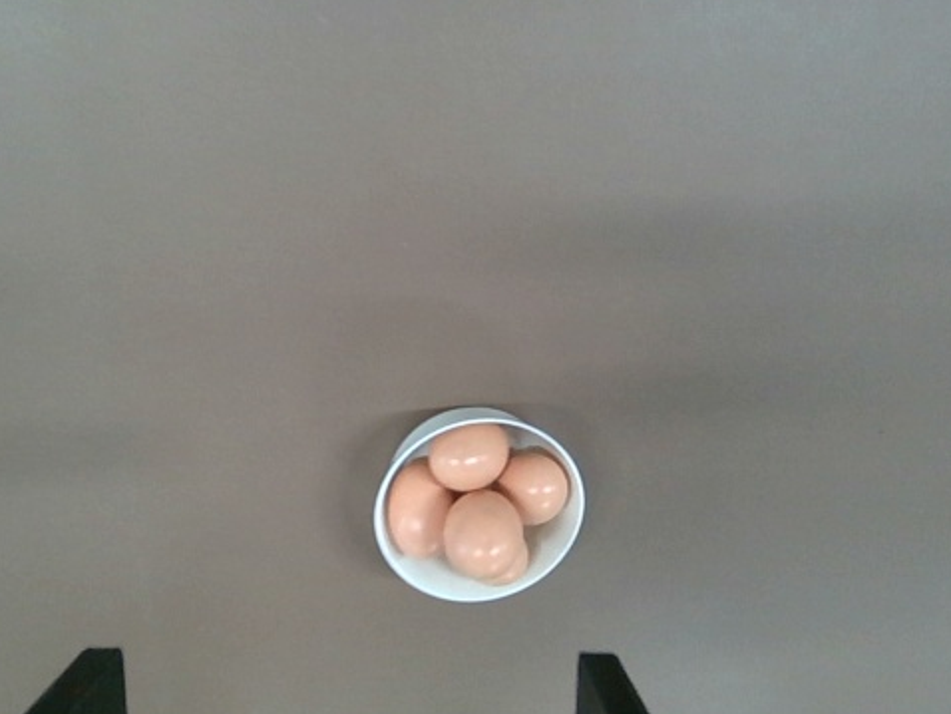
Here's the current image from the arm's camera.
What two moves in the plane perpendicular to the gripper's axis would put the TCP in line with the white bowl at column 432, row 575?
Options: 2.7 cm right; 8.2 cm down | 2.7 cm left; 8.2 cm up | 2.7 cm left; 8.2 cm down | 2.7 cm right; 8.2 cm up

2.7 cm right; 8.2 cm down

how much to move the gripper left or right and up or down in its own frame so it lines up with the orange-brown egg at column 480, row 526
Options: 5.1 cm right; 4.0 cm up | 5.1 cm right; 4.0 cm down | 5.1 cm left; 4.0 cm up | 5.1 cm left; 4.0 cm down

5.1 cm right; 4.0 cm down

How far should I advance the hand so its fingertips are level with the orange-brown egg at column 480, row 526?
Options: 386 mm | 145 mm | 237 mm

237 mm

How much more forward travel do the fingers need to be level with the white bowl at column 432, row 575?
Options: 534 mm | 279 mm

279 mm

